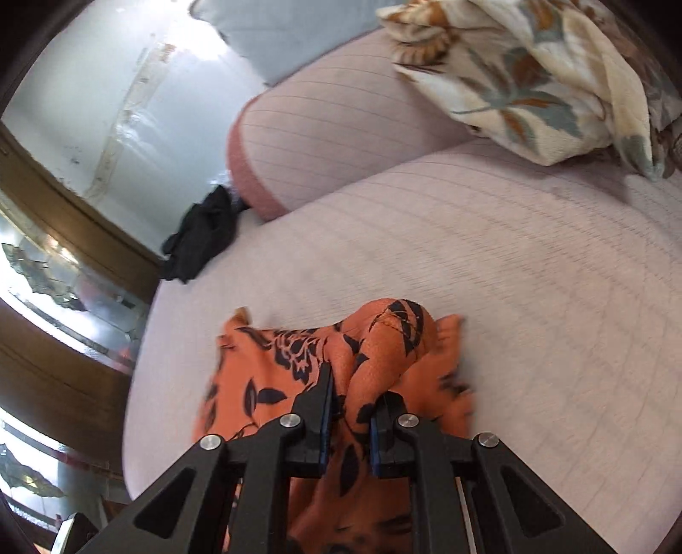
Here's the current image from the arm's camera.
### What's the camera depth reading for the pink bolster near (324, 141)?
Roughly 37.0 cm.

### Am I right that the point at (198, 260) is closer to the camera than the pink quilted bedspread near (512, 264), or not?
no

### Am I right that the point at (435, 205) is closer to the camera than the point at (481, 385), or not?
no

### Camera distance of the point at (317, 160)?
Approximately 39.8 cm.

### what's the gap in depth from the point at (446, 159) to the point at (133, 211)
Estimated 57.6 cm.

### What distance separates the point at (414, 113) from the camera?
30.4 cm.

